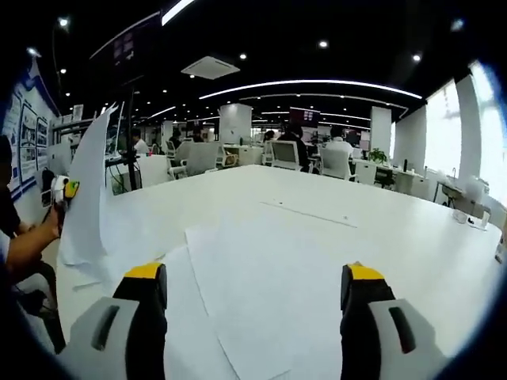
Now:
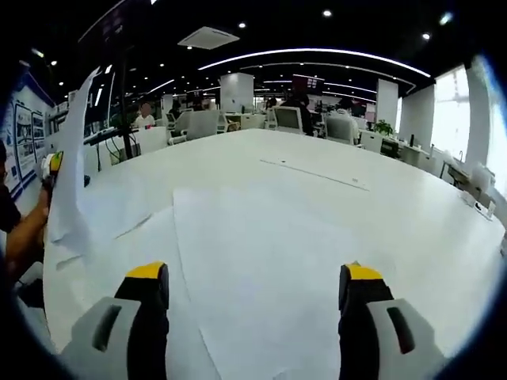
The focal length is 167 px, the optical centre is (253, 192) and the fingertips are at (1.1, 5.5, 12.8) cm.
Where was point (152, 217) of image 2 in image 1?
[167, 253]
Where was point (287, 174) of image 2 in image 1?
[284, 215]
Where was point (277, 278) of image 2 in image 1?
[280, 302]
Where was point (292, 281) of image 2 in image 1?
[293, 303]
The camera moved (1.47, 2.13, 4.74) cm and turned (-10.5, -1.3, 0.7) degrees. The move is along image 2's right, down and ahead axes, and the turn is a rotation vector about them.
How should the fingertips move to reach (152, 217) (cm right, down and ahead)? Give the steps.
In image 1: (167, 253)
Lens distortion: too large to triangulate
Depth ~ 21.9 cm
Right of the camera ~ -15.5 cm
Down from the camera ~ 3.8 cm
Offset = (right, down, depth) - fingertips = (-15.5, 3.8, 21.9) - (1.1, 5.5, 12.8) = (-16.6, -1.7, 9.1) cm
Between the fingers? no
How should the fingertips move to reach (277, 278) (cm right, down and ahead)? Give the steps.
In image 1: (280, 302)
Lens distortion: too large to triangulate
Depth ~ 14.4 cm
Right of the camera ~ 2.3 cm
Down from the camera ~ 8.3 cm
Offset = (right, down, depth) - fingertips = (2.3, 8.3, 14.4) - (1.1, 5.5, 12.8) = (1.2, 2.8, 1.6) cm
Between the fingers? no
